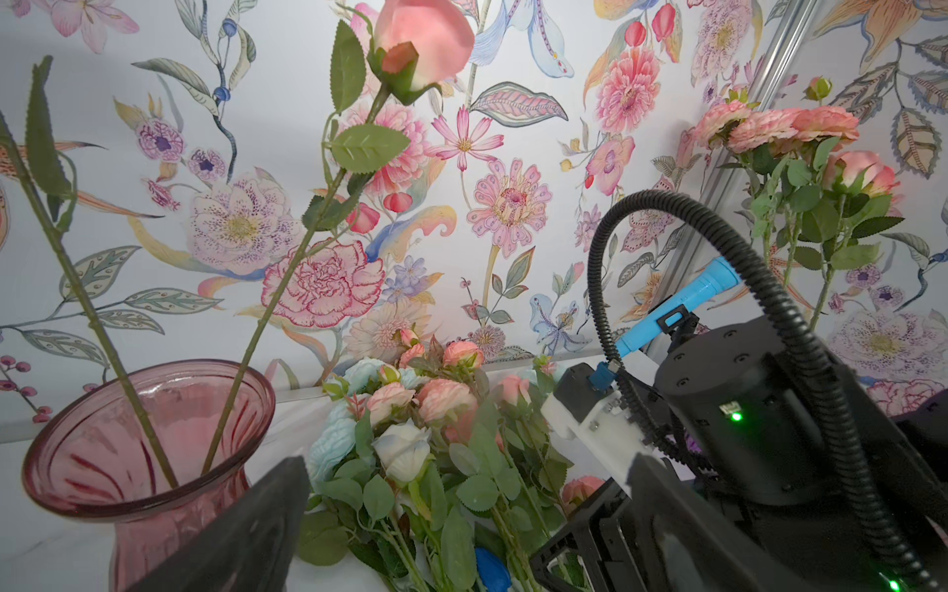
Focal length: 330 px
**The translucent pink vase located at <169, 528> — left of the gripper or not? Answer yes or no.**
yes

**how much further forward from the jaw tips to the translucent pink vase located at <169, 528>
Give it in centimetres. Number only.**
3.9

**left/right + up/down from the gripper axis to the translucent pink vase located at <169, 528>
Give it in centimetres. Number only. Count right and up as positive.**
-15.6, -9.4

